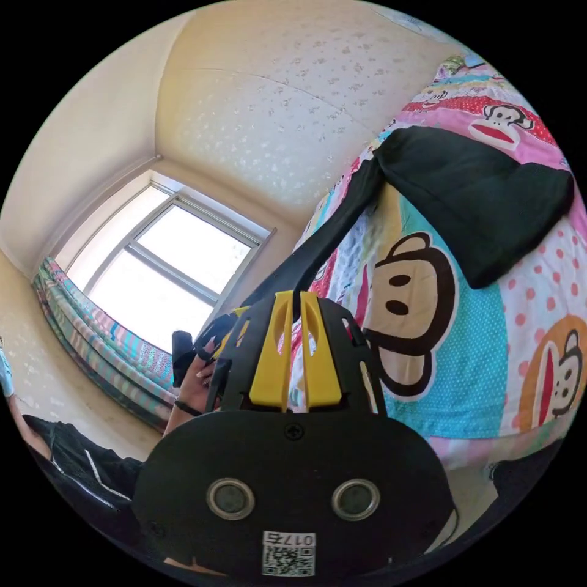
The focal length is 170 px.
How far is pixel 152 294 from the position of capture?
1.34 metres

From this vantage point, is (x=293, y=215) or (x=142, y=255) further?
(x=293, y=215)

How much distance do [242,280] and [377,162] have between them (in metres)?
1.45

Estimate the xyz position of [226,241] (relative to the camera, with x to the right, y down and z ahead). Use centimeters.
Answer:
(-80.6, -68.4, 190.7)

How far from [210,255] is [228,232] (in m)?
0.39

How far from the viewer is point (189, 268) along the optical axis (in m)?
1.62

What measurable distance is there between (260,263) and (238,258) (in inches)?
13.80

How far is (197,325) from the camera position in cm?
147.4

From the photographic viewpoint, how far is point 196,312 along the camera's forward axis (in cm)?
150.8

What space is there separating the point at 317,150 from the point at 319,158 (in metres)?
0.08

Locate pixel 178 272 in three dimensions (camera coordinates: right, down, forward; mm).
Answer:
(-1176, -269, 1509)

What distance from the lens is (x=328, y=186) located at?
151.1 cm

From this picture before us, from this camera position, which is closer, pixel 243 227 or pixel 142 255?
pixel 142 255

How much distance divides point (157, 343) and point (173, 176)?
6.670 ft

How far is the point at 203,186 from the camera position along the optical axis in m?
1.71

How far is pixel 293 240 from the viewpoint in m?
2.01

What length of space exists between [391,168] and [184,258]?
1935 mm

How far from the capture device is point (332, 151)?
1196 millimetres

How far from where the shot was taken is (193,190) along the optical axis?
1.65 m

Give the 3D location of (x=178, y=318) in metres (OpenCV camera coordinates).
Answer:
(-1.085, 0.189, 1.407)
